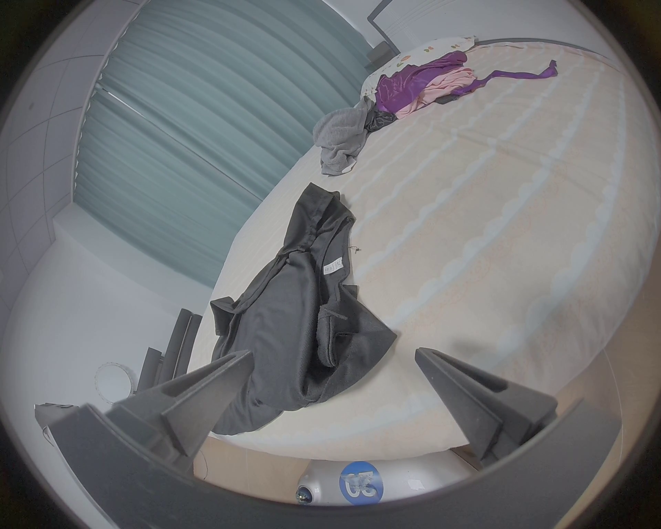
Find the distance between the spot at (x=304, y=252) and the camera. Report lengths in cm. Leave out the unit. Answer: 33.1
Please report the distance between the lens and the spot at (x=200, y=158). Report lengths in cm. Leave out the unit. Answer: 123.0
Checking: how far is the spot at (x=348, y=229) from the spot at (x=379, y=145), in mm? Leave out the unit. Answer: 257
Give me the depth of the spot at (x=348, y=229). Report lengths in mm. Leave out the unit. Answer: 282
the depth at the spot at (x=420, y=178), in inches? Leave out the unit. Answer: 8.8
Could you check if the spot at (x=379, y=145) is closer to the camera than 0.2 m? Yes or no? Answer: no
